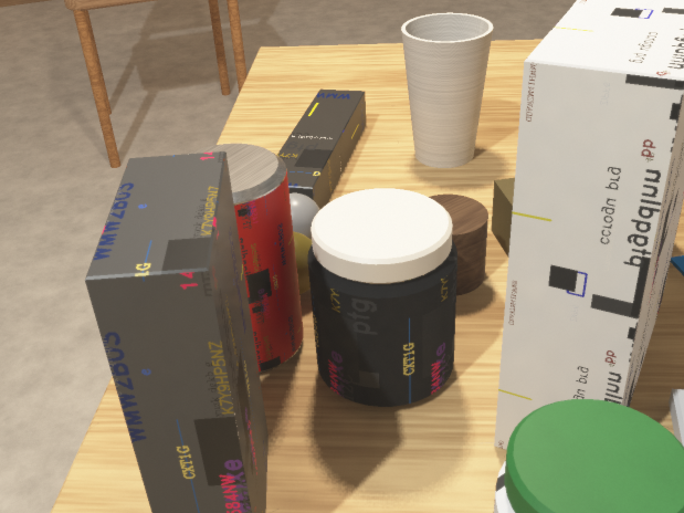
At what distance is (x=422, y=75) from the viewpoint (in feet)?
2.042

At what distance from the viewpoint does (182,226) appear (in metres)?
0.284

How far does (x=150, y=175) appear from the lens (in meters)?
0.318

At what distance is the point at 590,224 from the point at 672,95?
6.2 centimetres

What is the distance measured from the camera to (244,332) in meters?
0.353

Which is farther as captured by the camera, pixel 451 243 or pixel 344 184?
pixel 344 184

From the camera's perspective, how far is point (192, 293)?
266mm

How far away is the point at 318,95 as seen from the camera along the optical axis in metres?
0.723

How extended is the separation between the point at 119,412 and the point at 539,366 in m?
0.233

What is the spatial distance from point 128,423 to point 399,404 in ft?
0.575

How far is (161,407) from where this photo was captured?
29.4 cm

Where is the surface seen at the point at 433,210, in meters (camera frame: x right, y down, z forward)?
(0.048, -0.024, 0.419)

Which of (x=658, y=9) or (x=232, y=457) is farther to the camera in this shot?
(x=658, y=9)

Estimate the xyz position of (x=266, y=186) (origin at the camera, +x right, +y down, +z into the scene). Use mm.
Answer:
(-39, -36, 409)

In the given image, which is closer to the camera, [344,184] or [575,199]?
[575,199]

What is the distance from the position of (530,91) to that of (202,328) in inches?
5.93

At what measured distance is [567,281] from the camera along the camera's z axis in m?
0.339
